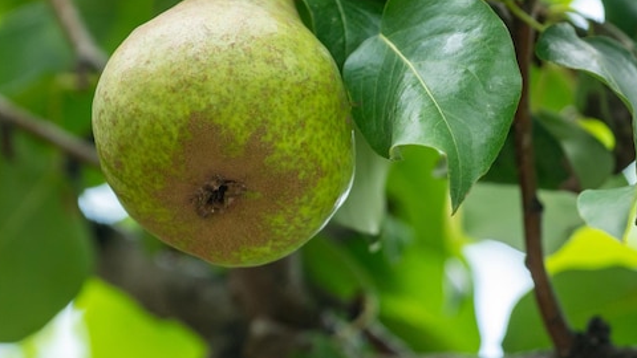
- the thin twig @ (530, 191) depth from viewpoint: 0.490 meters
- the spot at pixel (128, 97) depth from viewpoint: 0.400 meters
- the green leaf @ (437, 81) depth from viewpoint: 0.410 meters
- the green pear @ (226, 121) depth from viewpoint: 0.394 meters
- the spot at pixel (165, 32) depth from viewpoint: 0.405 meters
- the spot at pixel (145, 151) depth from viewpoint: 0.401 meters
